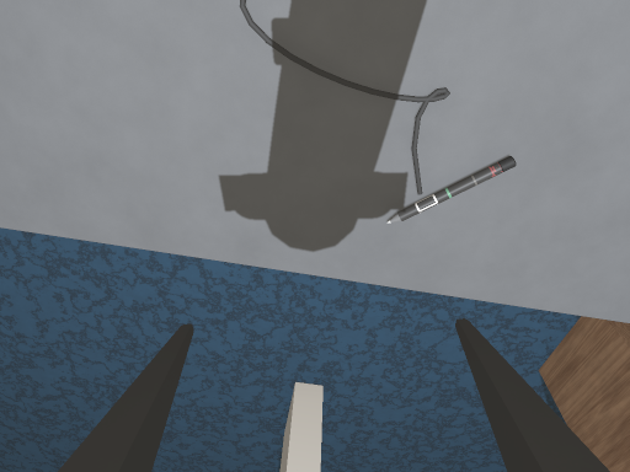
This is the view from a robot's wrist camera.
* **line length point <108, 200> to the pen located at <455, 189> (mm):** 352
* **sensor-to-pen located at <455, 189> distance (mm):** 360
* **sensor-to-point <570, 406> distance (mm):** 1704
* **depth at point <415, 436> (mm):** 2361
